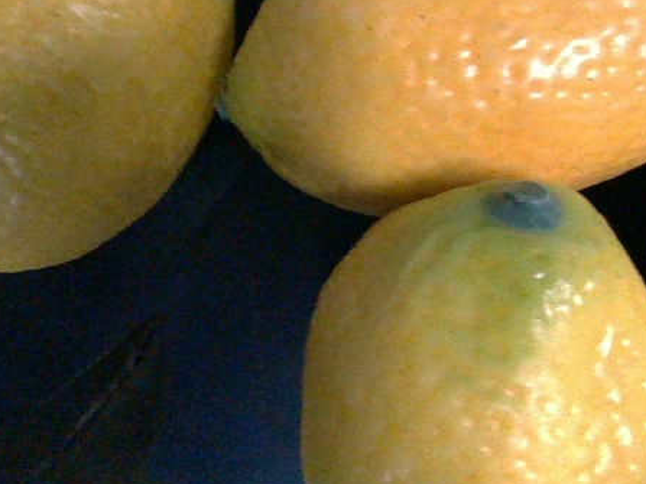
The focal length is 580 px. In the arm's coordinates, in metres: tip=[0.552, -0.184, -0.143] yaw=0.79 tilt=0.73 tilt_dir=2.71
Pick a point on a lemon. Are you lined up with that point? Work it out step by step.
Lemon: pixel (502, 392)
Spot straight below the gripper: (386, 339)
Error right in the image ≈ 0.020 m
Error up in the image ≈ -0.004 m
Image right, in the arm's axes = (cos(yaw), sin(yaw)) = (cos(0.79), sin(0.79)) = (0.704, 0.710)
Image up, in the arm's axes = (-sin(yaw), cos(yaw)) = (-0.710, 0.704)
Move = error right * image right + error up * image up = 0.020 * (0.704, 0.710) + (-0.004) * (-0.710, 0.704) = (0.017, 0.011) m
Goal = tip + move = (0.552, -0.184) + (0.017, 0.011) = (0.569, -0.173) m
Length of the move = sqrt(0.017^2 + 0.011^2) = 0.02025 m
Lined up (within 0.02 m)? 0.02025 >= 0.02, so no
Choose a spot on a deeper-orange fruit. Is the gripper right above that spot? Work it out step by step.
Deeper-orange fruit: pixel (486, 31)
Spot straight below the gripper: (386, 339)
Error right in the image ≈ 0.019 m
Error up in the image ≈ 0.040 m
Image right, in the arm's axes = (cos(yaw), sin(yaw)) = (cos(0.79), sin(0.79)) = (0.704, 0.710)
Image up, in the arm's axes = (-sin(yaw), cos(yaw)) = (-0.710, 0.704)
Move = error right * image right + error up * image up = 0.019 * (0.704, 0.710) + 0.040 * (-0.710, 0.704) = (-0.015, 0.042) m
Goal = tip + move = (0.552, -0.184) + (-0.015, 0.042) = (0.537, -0.142) m
Length of the move = sqrt((-0.015)^2 + 0.042^2) = 0.045 m
Lined up (within 0.02 m)? 0.045 >= 0.02, so no
